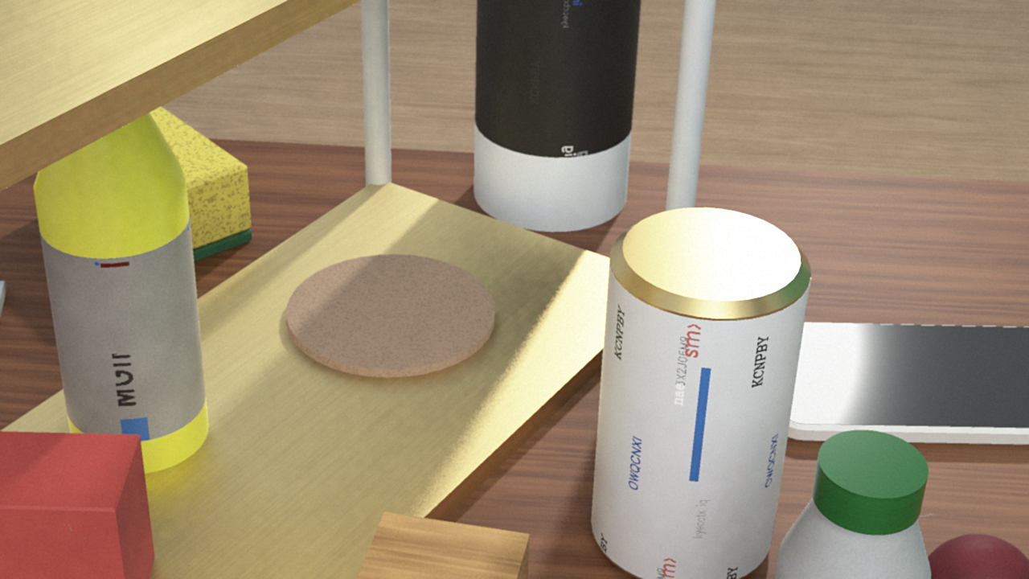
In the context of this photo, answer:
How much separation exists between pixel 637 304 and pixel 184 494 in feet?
0.624

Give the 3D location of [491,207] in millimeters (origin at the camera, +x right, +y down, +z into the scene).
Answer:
(-11, -40, 793)

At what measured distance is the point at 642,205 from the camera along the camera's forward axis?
0.809 meters

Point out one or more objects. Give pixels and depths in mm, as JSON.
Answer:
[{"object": "bottle", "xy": [125, 292], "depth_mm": 566}, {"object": "coaster", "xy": [391, 315], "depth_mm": 694}]

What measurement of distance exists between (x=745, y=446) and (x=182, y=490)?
0.207m

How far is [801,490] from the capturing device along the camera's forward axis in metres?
0.628

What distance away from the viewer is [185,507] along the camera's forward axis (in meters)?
0.594

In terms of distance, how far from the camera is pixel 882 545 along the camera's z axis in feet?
1.474

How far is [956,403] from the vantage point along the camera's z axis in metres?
0.664

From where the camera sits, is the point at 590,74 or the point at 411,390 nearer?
the point at 411,390

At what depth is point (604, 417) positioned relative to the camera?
0.564 meters

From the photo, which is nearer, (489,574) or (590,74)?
(489,574)

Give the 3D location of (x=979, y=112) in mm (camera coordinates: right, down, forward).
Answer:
(727, -276, 2569)

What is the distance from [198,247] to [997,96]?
2.103 m

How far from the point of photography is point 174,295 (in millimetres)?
579

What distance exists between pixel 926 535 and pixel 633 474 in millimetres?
126

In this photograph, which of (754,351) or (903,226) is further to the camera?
(903,226)

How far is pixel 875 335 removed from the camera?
70.3cm
